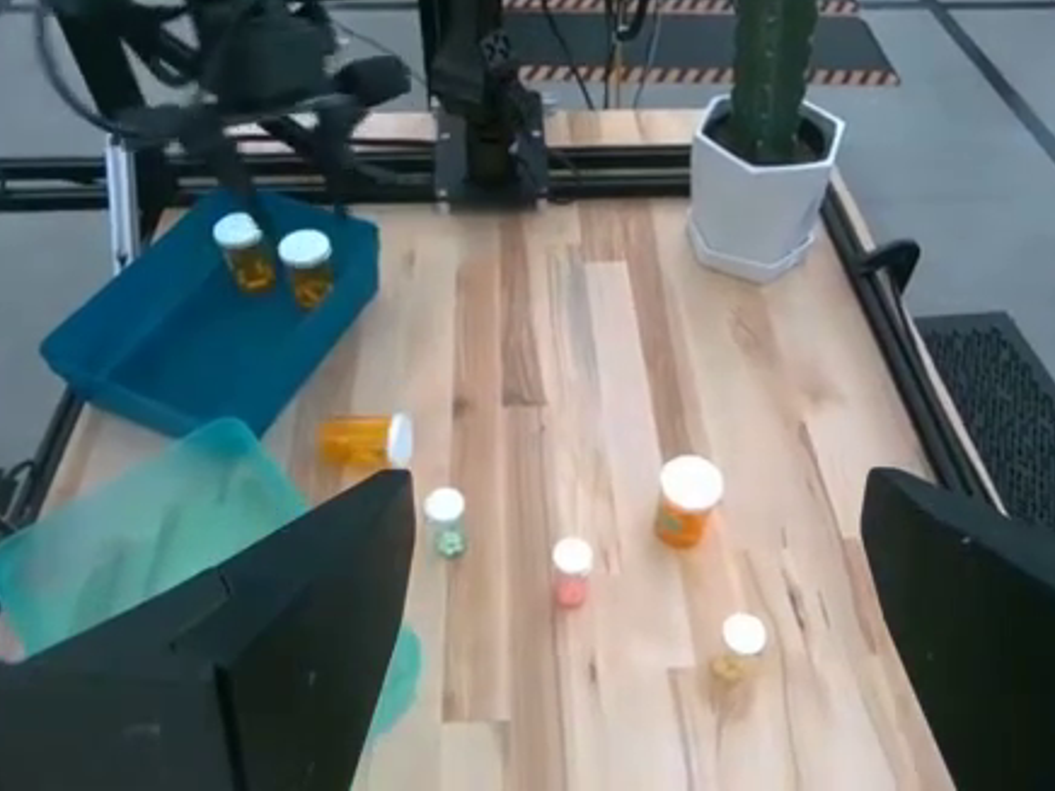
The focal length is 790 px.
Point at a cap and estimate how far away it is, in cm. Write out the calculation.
Location: (688, 475)
Opposite edges: (661, 482), (722, 482)
Span in the image = 722 - 661 = 61 px
Actual span: about 4.4 cm
Distance from the camera = focal length * actual span / span in the image = 790 * 4.4 / 61 = 57.0 cm
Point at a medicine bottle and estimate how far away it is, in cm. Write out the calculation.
Location: (238, 233)
Opposite edges: (229, 217), (263, 289)
Span in the image = sqrt((263 - 229)^2 + (289 - 217)^2) = 80 px
Actual span: about 7.6 cm
Distance from the camera = focal length * actual span / span in the image = 790 * 7.6 / 80 = 75.0 cm
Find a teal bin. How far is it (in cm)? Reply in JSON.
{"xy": [204, 499], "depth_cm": 62.2}
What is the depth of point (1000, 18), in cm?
330.7
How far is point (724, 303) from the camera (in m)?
0.796
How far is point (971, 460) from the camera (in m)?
0.652
